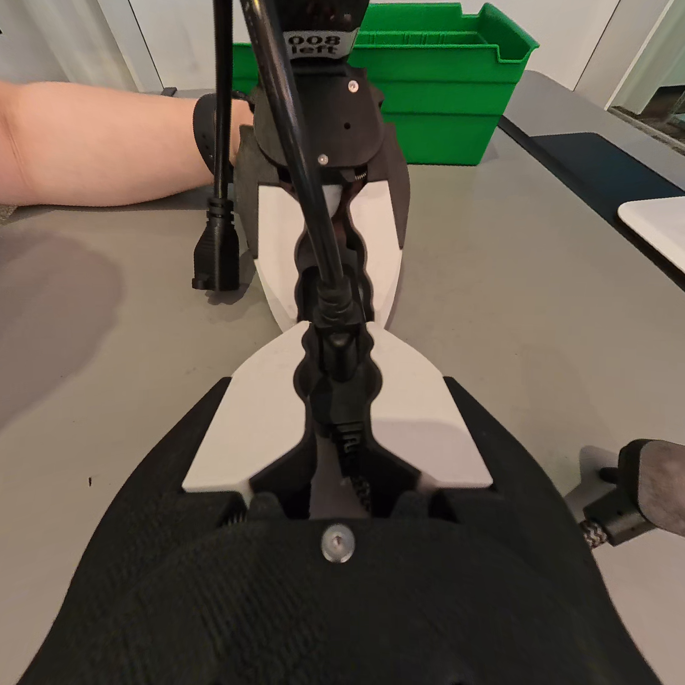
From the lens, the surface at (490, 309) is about 21.7 cm away.
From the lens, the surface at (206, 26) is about 193.9 cm away.
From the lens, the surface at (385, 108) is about 29.4 cm away.
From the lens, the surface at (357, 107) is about 16.0 cm away.
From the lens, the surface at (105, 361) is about 19.3 cm away.
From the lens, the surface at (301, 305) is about 17.9 cm away.
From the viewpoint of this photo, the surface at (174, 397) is 17.8 cm away.
